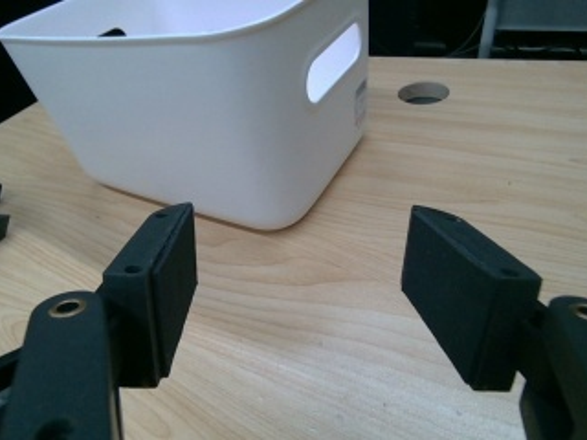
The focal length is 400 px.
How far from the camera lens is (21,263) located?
316mm

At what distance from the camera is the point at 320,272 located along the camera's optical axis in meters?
0.264

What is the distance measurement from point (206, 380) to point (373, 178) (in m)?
0.198

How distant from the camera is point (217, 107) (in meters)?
0.219

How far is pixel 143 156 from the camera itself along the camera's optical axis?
291mm

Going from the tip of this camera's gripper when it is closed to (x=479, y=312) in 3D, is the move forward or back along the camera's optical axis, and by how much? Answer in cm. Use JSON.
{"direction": "back", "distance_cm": 3.8}

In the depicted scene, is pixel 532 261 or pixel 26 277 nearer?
pixel 532 261

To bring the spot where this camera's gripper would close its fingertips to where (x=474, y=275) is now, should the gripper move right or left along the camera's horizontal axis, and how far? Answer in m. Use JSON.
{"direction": "right", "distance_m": 0.032}

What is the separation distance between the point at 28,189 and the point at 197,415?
1.075ft

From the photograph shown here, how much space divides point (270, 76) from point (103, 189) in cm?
24.5

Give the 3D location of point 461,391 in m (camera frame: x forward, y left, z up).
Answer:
(0.197, -0.080, -0.083)

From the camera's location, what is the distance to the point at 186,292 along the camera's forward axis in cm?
9.1

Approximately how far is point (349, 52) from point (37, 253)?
1.030 ft

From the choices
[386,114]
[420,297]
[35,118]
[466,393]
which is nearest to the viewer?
[420,297]

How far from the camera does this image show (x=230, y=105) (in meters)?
0.216

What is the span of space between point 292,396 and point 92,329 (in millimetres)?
168

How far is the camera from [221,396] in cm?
21.1

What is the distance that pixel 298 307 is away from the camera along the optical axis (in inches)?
9.69

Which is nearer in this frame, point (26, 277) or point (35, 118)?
point (26, 277)

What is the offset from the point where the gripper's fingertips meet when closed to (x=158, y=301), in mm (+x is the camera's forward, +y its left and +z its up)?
(-41, 26, -9)

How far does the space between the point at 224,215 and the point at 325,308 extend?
10.3 centimetres

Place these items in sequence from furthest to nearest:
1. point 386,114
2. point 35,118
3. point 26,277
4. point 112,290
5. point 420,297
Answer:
point 35,118 → point 386,114 → point 26,277 → point 420,297 → point 112,290

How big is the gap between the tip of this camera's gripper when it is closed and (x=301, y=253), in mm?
166

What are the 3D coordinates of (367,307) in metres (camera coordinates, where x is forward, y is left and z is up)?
(0.239, -0.043, -0.051)

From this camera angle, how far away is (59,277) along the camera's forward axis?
0.974 feet

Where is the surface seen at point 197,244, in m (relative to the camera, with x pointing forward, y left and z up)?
(0.301, 0.074, -0.019)

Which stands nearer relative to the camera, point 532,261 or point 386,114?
point 532,261
